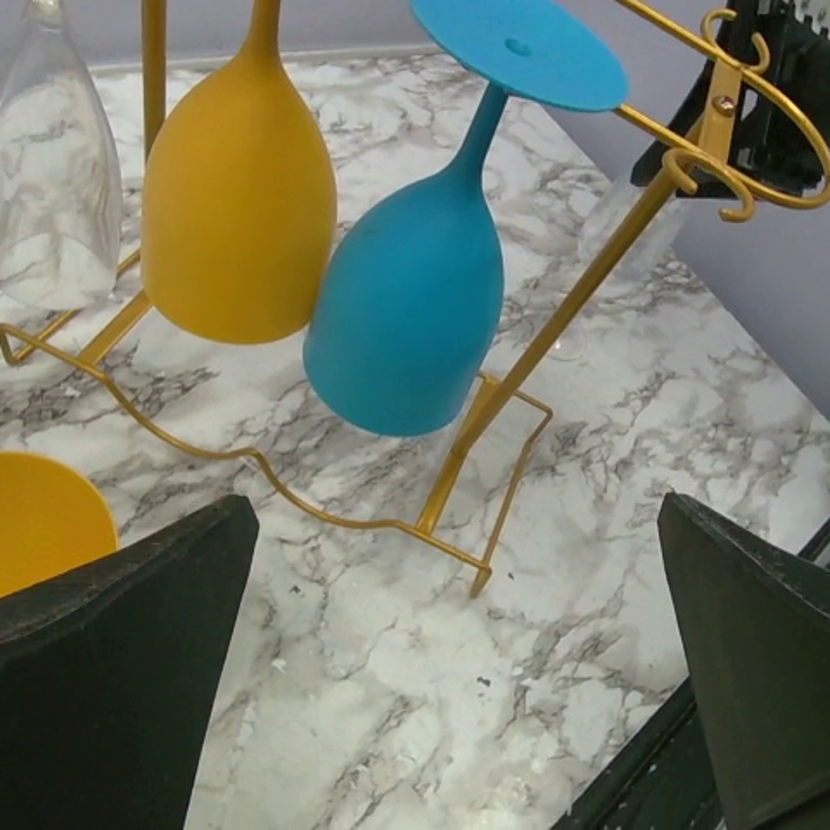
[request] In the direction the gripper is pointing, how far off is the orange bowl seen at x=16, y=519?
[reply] Looks like 59 millimeters.
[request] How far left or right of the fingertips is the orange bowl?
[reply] Roughly 178 millimeters to the left.
